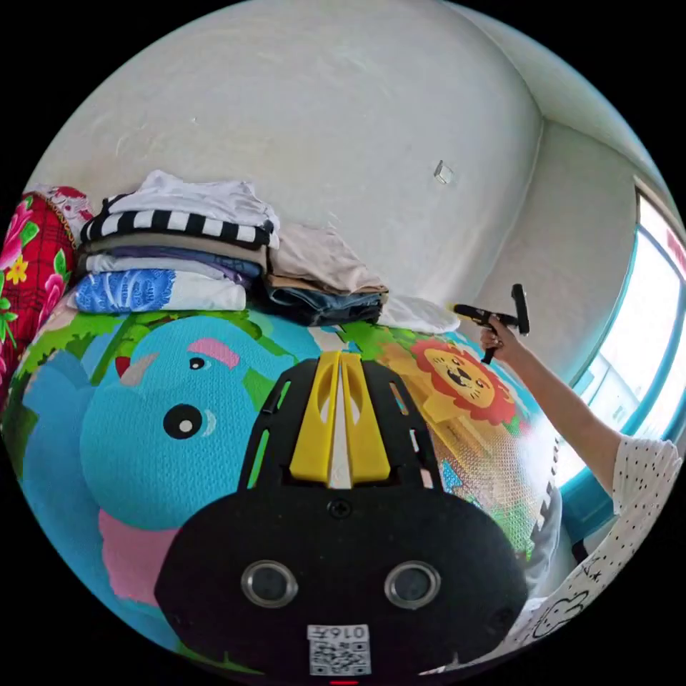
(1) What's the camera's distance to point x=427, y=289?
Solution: 1272 mm.
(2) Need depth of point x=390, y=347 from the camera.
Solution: 550 mm.
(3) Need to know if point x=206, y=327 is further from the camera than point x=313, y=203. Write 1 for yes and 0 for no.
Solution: 0
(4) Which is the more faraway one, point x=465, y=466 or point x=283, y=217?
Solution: Point x=283, y=217.
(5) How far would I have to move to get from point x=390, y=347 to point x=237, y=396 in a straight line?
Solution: 410 mm.
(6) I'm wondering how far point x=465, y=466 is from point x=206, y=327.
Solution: 545 mm.
